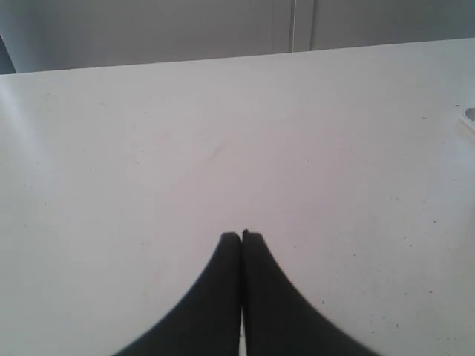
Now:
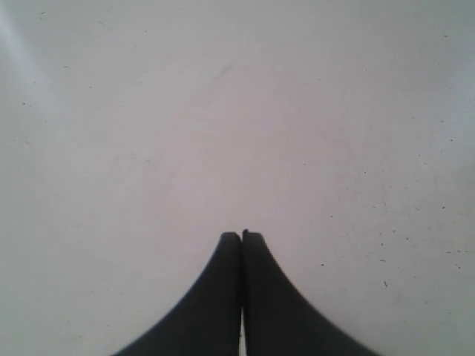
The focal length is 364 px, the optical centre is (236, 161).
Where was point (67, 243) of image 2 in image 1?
[59, 336]
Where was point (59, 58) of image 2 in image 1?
[60, 139]
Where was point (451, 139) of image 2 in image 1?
[432, 223]
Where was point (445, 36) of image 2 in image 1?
[421, 119]
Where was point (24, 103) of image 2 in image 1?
[24, 185]
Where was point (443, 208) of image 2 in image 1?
[428, 295]
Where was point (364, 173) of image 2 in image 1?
[352, 257]
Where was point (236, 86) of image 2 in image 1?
[228, 167]
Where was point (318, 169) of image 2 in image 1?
[307, 253]
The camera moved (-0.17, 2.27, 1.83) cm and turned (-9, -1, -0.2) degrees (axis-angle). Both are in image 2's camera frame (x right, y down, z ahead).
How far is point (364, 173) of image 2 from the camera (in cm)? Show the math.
Match in image 1: (352, 257)
Lens distortion: small
Corrected for the turn = (352, 257) rotated by (9, 1, 0.2) degrees = (355, 199)
Shift in y = 199 - 173 = 26 px
Pixels from centre = 199 - 161 = 38 px
Depth = (focal length × move down - pixels from centre × move ahead) / shift = (364 × 2.27 - 38 × 1.83) / 26 = (826.28 - 69.54) / 26 = 756.74 / 26 = 29.1 cm
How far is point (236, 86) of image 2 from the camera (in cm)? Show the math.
Match in image 1: (228, 167)
Lens distortion: small
Corrected for the turn = (228, 167) rotated by (9, 1, 0.2) degrees = (234, 109)
Shift in y = 109 - 86 = 23 px
Pixels from centre = 109 - 161 = -52 px
Depth = (focal length × move down - pixels from centre × move ahead) / shift = (364 × 2.27 - (-52) × 1.83) / 23 = (826.28 - (-95.16)) / 23 = 921.44 / 23 = 40.1 cm
